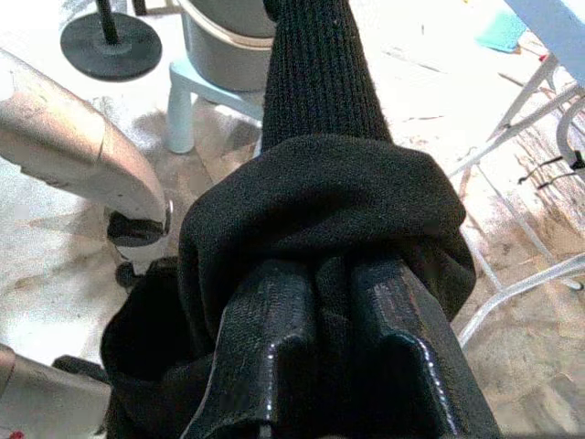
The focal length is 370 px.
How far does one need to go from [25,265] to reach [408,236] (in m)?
0.986

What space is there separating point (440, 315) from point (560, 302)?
129.4cm

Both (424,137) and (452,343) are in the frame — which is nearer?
(452,343)

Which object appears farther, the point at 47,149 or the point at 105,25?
the point at 105,25

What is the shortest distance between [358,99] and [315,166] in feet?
0.104

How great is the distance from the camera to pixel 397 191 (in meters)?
0.078

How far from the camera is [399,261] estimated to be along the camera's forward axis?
0.246 feet

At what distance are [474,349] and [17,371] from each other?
97.8 centimetres

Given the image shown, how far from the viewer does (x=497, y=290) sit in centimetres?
94.2

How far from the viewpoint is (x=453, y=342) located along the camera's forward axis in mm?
61

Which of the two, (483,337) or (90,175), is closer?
(90,175)

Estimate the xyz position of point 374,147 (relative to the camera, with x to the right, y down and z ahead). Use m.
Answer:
(0.018, -0.015, 0.082)

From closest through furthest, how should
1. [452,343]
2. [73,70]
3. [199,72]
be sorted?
[452,343] → [199,72] → [73,70]

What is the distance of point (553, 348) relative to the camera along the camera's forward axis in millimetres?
1012

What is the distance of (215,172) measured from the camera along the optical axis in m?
1.036

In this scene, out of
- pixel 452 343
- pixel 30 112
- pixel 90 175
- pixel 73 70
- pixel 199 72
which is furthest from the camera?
pixel 73 70

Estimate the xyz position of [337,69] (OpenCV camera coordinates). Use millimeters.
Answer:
(12, -38, 98)

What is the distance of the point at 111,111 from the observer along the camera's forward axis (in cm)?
105.3

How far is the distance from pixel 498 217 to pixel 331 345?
1283 mm

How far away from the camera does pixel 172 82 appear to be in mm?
871

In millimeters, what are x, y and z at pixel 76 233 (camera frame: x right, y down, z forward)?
(-511, 43, 886)

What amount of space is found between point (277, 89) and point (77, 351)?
86.2 centimetres

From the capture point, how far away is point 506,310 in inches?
40.62
